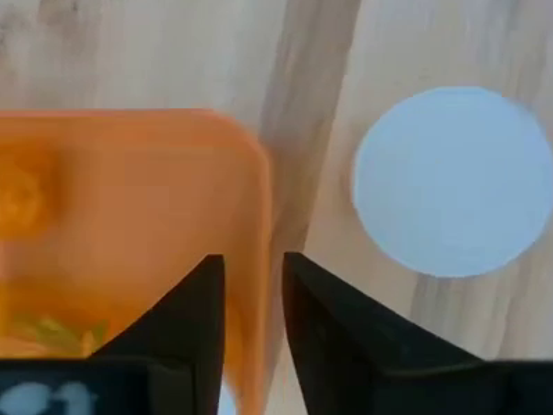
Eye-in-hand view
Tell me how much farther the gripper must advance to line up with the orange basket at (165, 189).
8.1 centimeters.

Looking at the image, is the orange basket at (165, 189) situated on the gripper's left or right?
Left.

